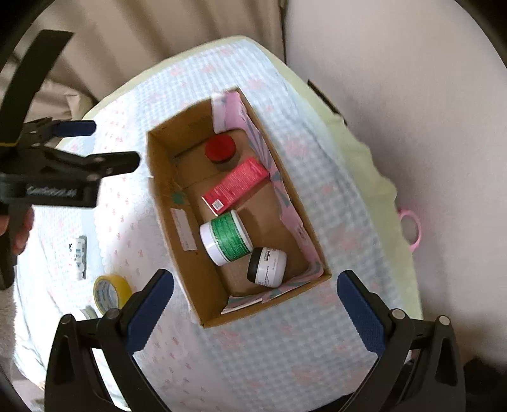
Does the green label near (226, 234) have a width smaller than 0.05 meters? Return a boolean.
True
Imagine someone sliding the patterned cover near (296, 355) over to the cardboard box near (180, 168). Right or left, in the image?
left
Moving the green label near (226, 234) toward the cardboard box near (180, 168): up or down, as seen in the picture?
up
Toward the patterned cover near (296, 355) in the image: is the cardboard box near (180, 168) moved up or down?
down
